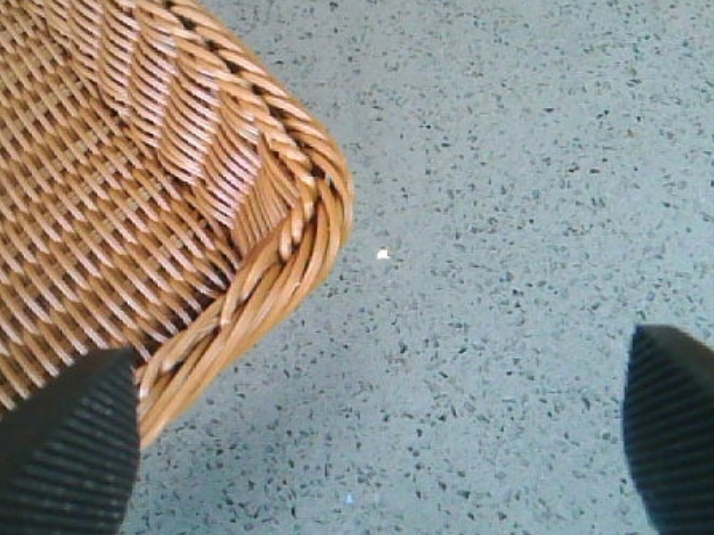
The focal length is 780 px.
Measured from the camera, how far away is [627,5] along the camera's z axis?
297 mm

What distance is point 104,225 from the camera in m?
0.28

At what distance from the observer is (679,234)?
0.26 m

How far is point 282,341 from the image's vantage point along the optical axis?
0.27m

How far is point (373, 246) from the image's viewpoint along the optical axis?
0.28 metres

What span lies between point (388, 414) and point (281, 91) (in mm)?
107

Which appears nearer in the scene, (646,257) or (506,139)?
(646,257)

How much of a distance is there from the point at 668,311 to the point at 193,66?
171mm

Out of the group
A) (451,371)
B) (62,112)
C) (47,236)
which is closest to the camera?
(451,371)

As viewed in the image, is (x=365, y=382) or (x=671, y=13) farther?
(x=671, y=13)

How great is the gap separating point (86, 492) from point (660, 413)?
0.07m

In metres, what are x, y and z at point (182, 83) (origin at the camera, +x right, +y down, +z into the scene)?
(-0.056, -0.059, 0.249)

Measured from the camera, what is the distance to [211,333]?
0.20 metres

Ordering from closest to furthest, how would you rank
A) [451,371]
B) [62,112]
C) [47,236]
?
[451,371] → [47,236] → [62,112]

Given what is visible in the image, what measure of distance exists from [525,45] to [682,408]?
230 mm

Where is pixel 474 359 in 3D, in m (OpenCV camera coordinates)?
(0.038, 0.030, 0.256)

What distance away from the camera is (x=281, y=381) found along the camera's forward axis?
0.26 metres

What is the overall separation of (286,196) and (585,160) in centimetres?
11.8

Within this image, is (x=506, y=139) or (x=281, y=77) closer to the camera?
(x=506, y=139)

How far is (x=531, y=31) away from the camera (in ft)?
0.98

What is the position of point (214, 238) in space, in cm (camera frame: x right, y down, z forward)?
(-4.9, -1.0, 27.0)

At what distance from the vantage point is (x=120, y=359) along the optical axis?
105mm

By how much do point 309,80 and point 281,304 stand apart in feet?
0.43
